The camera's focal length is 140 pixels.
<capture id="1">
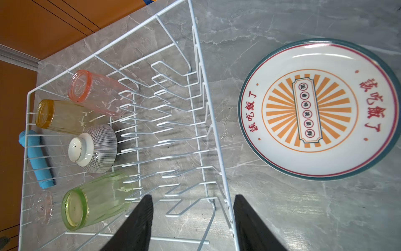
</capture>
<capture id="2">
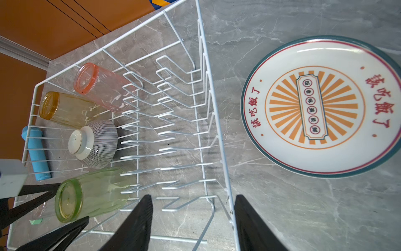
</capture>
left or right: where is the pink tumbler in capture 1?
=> left
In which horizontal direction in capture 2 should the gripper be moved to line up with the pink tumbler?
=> left
